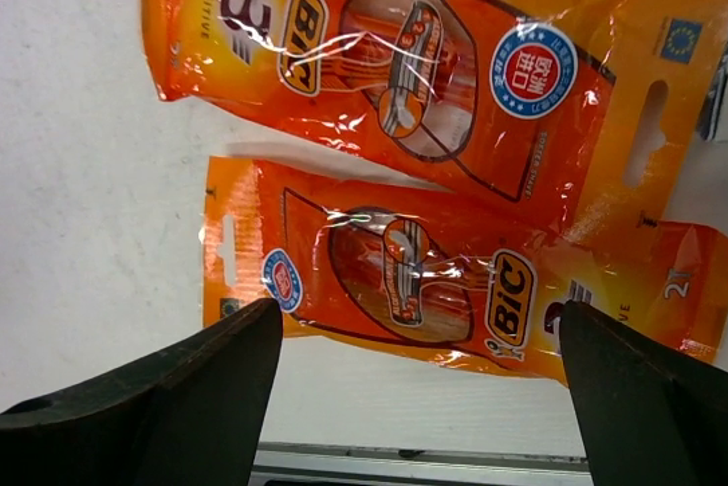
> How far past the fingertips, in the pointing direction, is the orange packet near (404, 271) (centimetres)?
2.7
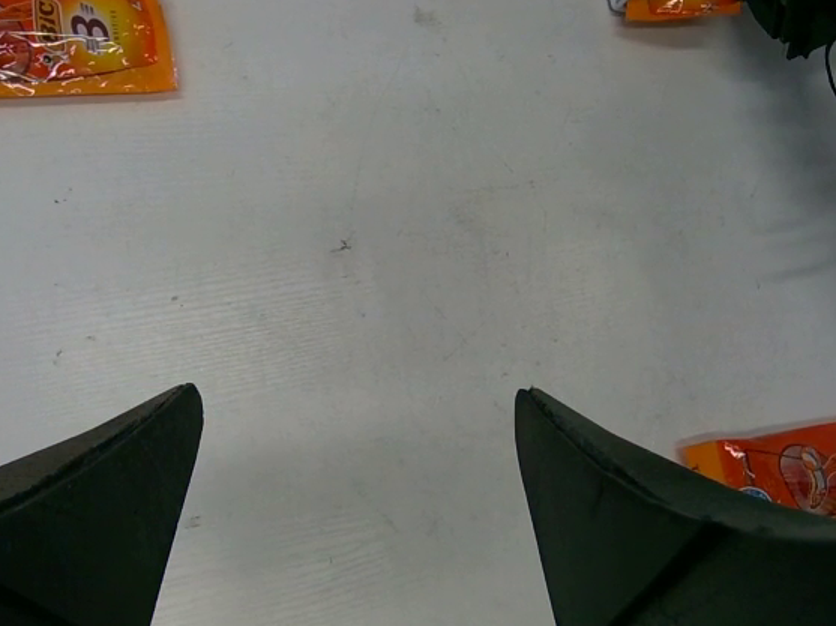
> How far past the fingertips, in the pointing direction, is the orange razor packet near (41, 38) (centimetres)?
25.3
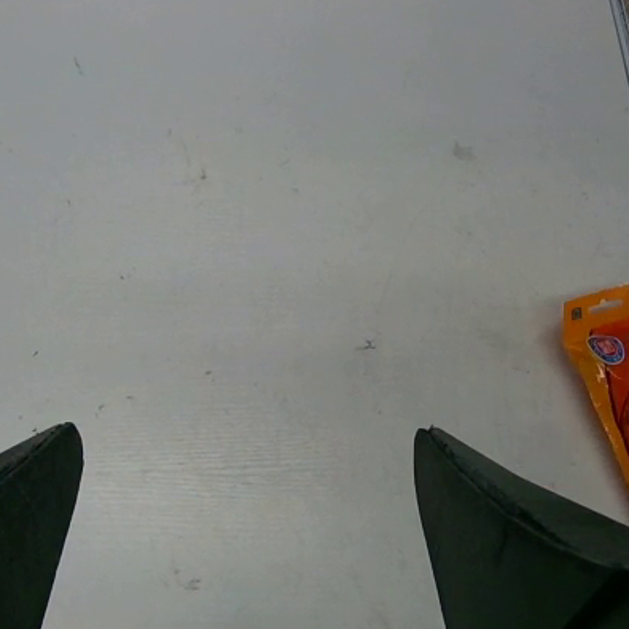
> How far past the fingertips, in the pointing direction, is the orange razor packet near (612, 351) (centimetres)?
17.8
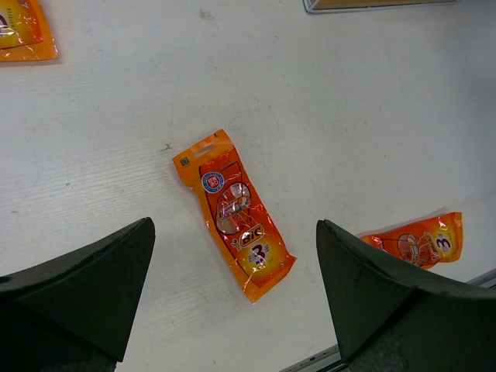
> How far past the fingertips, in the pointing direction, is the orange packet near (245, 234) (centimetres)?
9.6
